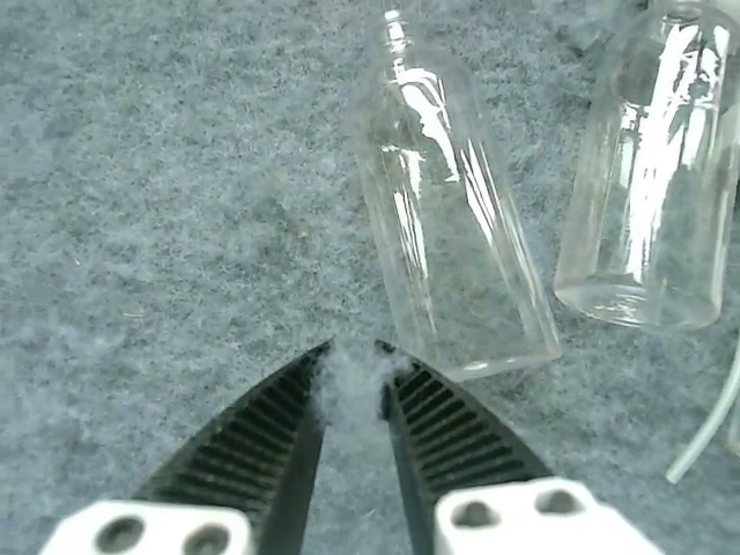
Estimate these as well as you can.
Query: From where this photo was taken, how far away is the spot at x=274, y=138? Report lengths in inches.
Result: The spot at x=274, y=138 sits about 7.1 in away.
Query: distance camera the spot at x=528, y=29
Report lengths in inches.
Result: That's 7.5 in.
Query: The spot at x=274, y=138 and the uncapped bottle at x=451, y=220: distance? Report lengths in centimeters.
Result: That's roughly 6.7 cm.
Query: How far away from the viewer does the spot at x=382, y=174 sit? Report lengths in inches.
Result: Close to 7.0 in.
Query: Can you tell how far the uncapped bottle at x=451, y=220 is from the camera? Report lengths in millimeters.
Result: I'd say 174 mm.
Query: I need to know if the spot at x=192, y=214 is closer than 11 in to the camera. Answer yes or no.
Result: Yes.
